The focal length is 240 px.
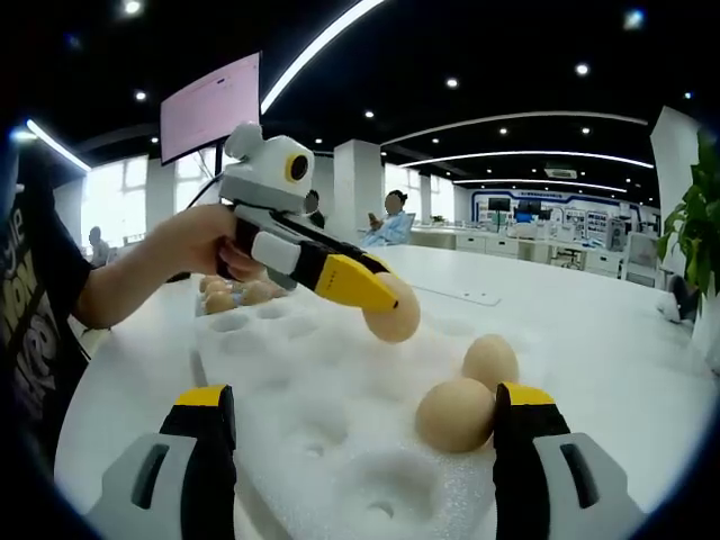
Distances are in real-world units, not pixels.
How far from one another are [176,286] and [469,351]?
2.228 ft

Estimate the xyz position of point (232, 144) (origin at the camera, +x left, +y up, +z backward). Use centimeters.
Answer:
(11.0, 11.2, -15.3)

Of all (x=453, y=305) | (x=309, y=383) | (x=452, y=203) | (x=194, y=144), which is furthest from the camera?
(x=452, y=203)

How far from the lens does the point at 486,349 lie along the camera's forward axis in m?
0.132

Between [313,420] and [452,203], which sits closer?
[313,420]

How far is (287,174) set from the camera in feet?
0.578

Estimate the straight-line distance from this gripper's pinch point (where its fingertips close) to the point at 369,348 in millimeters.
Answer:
54

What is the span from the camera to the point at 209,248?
0.609 feet

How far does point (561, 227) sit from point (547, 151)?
8.125 ft

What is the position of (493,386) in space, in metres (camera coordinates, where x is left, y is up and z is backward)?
(-0.076, -0.063, -0.114)

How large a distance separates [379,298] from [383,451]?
0.279 feet

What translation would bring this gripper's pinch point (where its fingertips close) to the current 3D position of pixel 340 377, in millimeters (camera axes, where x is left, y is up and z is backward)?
(27, -9, -18)

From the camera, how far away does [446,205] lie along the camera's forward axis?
19.513 ft

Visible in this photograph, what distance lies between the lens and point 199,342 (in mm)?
179

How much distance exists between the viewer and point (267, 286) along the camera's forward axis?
0.299 meters

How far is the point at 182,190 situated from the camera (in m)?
3.409

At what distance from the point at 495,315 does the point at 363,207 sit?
425.9 cm

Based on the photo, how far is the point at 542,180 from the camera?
466.4 centimetres

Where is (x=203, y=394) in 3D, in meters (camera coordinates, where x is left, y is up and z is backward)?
(0.069, -0.050, -0.076)

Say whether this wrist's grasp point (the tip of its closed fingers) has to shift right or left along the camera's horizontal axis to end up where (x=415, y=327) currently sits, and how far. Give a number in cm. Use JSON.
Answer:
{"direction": "right", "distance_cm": 2.4}

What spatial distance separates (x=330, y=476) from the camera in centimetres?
7.3

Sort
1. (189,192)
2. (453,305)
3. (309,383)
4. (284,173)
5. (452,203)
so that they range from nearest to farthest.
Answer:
(309,383) < (284,173) < (453,305) < (189,192) < (452,203)

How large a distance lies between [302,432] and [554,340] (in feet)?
0.934

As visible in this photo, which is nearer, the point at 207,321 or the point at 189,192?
the point at 207,321

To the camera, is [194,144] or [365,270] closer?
[365,270]

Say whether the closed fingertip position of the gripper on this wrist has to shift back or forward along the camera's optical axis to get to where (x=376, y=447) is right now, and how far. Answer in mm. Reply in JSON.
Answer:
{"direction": "back", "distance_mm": 39}

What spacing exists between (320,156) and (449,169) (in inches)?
134.96
